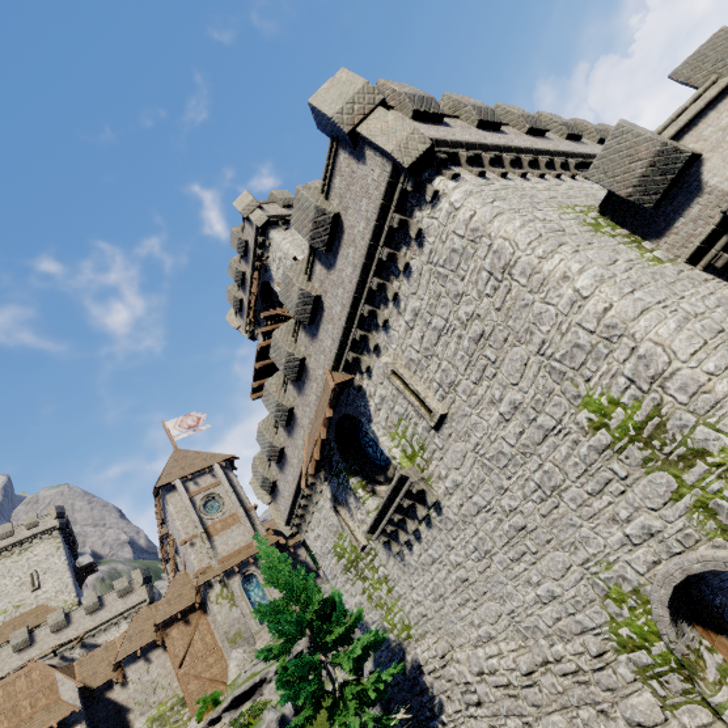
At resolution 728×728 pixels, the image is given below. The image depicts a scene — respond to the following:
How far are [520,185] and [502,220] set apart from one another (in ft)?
9.42

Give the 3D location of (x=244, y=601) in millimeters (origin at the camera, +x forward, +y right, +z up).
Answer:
(31704, -8875, -17612)

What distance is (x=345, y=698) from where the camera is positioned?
14.0m

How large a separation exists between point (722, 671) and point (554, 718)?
4702 mm

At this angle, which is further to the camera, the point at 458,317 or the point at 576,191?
the point at 576,191

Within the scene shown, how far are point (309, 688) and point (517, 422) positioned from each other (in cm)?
1058

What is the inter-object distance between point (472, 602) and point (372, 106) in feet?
48.1

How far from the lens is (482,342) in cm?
1020

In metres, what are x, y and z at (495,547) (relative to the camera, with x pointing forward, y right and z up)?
(11.71, 3.68, -5.10)

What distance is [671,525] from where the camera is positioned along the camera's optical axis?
7924 mm

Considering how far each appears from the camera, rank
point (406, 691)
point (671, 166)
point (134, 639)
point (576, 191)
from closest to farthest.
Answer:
point (671, 166), point (576, 191), point (406, 691), point (134, 639)

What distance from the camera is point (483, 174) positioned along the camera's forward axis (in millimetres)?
10694

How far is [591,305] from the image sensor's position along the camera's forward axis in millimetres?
8018

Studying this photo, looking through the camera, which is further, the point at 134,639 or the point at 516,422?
the point at 134,639

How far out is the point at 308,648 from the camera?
2806 centimetres

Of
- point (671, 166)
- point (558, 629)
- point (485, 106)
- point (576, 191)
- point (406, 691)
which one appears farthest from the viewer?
point (406, 691)

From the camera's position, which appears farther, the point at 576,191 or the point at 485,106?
the point at 485,106

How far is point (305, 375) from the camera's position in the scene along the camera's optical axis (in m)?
16.9

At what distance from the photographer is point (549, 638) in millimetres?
11048

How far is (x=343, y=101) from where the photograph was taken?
10842mm

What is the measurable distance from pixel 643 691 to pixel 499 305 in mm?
9076

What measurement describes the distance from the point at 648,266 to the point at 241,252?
87.4 feet

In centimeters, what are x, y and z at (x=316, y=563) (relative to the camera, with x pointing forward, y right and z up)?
(4106, -458, -1926)
